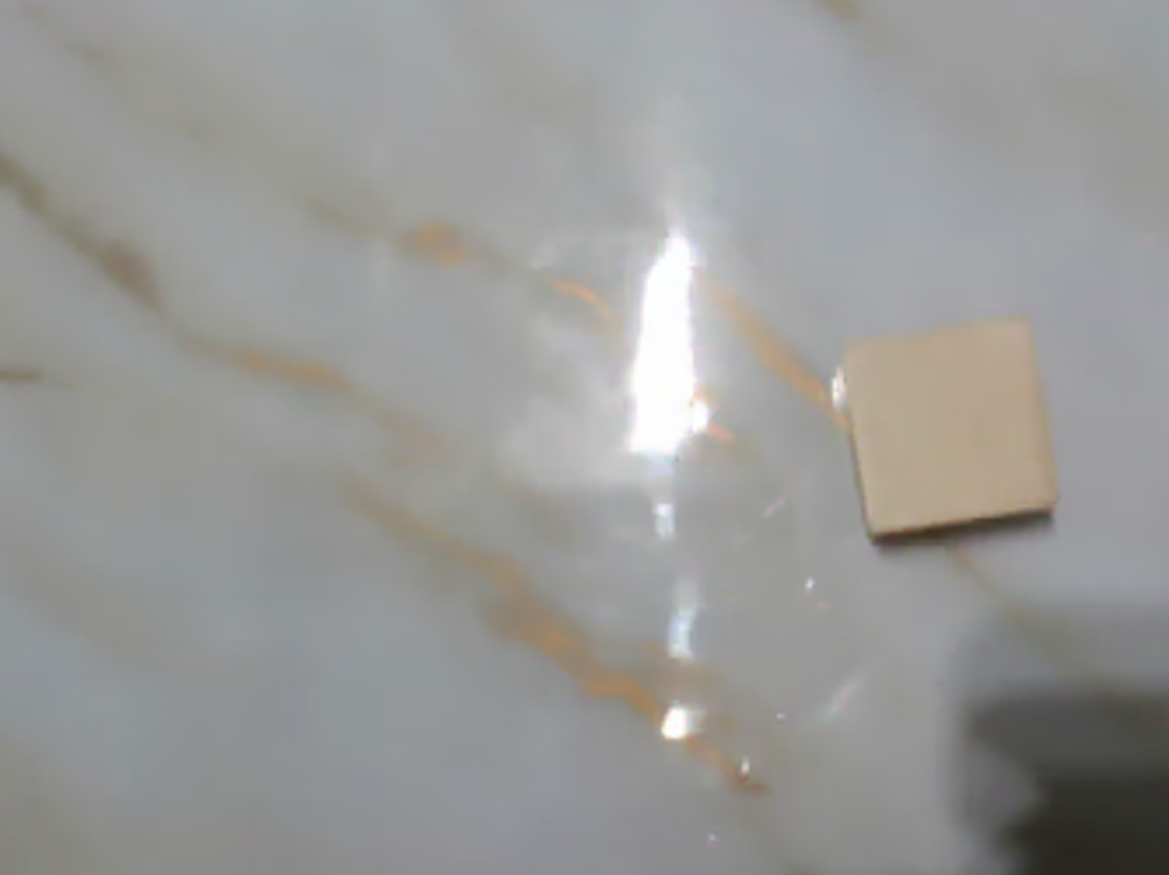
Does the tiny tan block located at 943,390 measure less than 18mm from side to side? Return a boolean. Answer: False
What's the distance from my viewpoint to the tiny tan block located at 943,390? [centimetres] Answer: 24.2cm
